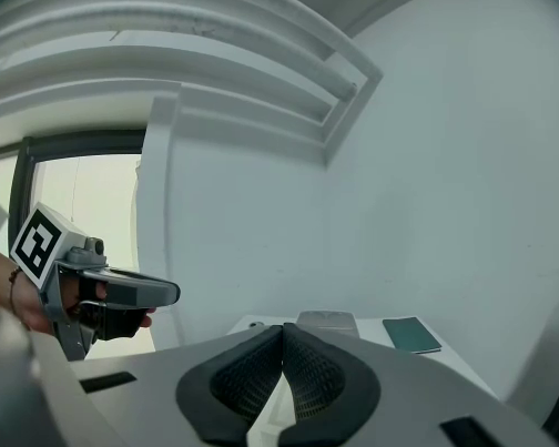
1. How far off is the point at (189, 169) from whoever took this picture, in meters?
0.684 m
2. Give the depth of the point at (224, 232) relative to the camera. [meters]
0.740 m
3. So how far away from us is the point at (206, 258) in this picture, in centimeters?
68.9 cm
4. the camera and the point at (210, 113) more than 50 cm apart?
Yes
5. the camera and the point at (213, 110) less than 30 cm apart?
No
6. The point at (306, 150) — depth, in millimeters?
1047 mm
